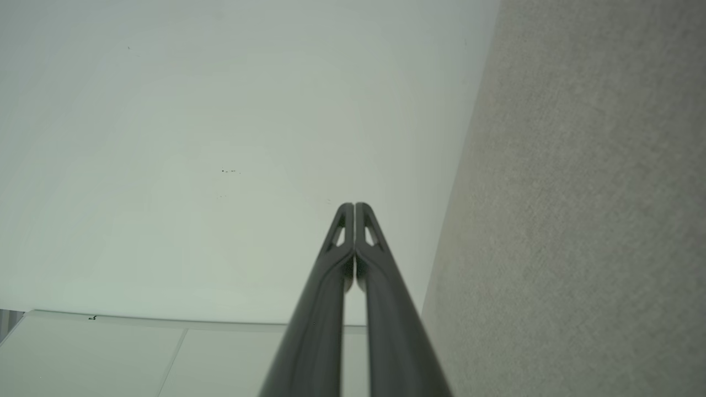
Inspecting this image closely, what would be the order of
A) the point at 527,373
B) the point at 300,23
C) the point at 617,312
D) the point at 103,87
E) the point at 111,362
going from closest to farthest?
the point at 617,312 → the point at 527,373 → the point at 300,23 → the point at 103,87 → the point at 111,362

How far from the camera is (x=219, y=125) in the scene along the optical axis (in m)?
0.61

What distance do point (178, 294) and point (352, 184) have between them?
0.76m

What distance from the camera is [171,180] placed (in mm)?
709

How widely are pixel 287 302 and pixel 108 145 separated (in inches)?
28.95

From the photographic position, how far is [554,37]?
0.636 ft

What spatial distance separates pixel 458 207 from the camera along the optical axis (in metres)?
0.40

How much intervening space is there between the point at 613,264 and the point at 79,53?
0.88 m

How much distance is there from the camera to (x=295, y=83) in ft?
1.81

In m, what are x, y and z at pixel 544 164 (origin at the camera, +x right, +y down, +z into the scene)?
(0.150, -0.024, 0.204)

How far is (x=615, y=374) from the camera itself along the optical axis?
0.14 metres

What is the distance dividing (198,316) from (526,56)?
1.22m

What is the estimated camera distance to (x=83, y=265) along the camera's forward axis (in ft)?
2.79

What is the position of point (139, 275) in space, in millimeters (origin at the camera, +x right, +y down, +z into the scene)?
(-717, 273, 884)

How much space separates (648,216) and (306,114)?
557 millimetres

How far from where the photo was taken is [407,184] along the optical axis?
67.9 cm

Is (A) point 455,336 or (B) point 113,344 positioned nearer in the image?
(A) point 455,336

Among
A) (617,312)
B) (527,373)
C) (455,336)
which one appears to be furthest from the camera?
(455,336)

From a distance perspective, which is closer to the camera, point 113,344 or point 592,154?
point 592,154

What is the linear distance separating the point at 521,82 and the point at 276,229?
27.66 inches

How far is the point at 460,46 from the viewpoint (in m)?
0.49

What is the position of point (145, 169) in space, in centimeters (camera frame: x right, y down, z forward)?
(-54.0, -6.8, 69.1)
